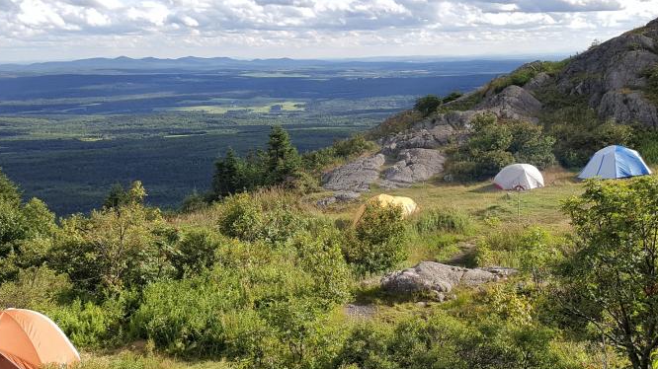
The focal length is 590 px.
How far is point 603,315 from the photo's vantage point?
680 cm

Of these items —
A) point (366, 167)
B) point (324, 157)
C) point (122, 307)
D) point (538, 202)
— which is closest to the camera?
point (122, 307)

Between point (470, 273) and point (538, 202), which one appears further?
point (538, 202)

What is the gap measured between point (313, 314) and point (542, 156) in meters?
19.6

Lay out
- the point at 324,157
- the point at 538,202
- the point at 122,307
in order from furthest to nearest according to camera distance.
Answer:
the point at 324,157
the point at 538,202
the point at 122,307

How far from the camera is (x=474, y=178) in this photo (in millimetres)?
25413

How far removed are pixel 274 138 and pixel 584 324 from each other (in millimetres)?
23135

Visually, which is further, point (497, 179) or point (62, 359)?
point (497, 179)

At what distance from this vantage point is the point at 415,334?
813cm

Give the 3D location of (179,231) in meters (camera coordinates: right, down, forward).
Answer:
(-3.46, 1.11, 14.07)

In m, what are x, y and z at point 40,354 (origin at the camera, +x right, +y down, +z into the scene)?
(-4.37, 2.60, 9.26)

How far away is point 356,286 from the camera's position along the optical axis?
13.0m

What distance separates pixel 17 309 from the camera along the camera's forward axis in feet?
32.2

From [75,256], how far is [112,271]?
110 cm

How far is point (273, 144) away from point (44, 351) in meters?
21.1

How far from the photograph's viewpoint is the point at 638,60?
29974mm

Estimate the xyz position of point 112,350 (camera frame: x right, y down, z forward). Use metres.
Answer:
(-3.84, 2.98, 10.76)

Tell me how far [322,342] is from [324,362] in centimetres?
44

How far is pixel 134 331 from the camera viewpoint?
11156mm

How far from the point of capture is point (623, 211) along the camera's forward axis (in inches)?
239

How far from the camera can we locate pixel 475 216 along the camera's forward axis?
61.8ft

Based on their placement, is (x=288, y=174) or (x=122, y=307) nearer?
(x=122, y=307)

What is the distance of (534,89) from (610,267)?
2986cm
